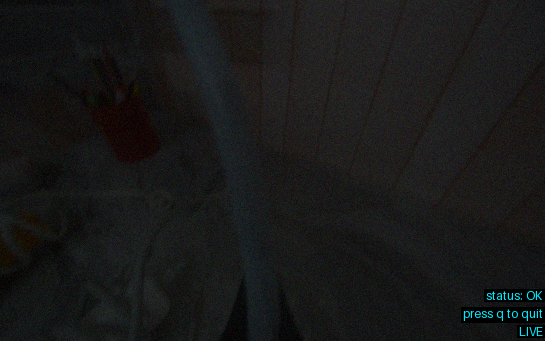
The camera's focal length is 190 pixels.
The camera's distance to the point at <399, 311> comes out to 194 mm.
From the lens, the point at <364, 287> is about 211 mm away.
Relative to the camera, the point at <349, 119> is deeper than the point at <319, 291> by 121 mm.
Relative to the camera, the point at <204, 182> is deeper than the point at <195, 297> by 107 mm.
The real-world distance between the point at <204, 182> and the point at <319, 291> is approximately 218 mm.
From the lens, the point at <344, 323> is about 189 mm away.
